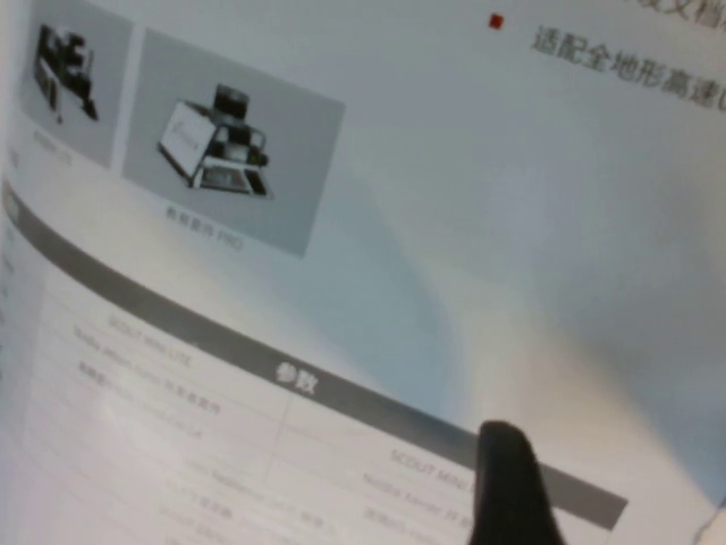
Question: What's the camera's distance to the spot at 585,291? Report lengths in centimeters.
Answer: roughly 13.0 centimeters

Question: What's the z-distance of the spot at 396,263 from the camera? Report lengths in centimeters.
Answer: roughly 13.9 centimeters

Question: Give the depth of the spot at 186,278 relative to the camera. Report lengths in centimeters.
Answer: roughly 15.7 centimeters

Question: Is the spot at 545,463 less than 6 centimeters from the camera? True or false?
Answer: false

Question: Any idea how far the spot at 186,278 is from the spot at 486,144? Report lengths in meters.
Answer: roughly 0.074 meters

